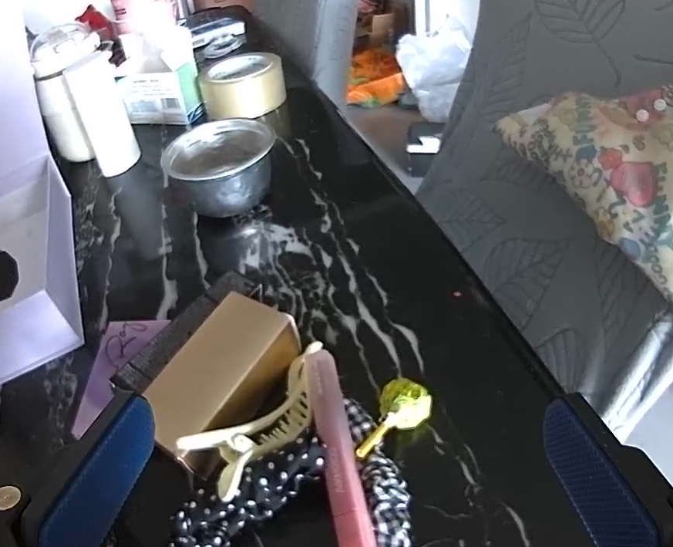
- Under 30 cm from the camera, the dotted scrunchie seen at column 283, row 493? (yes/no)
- yes
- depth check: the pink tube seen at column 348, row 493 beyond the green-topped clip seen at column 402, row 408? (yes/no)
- no
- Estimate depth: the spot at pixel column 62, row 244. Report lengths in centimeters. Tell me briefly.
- Estimated at 35.8 cm.
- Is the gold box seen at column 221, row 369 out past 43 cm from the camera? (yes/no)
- no
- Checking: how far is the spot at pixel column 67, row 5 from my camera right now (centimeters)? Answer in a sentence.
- It's 83.5 cm away.
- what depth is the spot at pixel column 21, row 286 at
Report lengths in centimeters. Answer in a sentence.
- Its depth is about 36.4 cm.
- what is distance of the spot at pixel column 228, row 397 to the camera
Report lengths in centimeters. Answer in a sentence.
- The depth is 23.5 cm.
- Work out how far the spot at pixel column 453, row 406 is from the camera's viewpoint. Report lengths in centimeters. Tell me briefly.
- Approximately 25.8 cm.
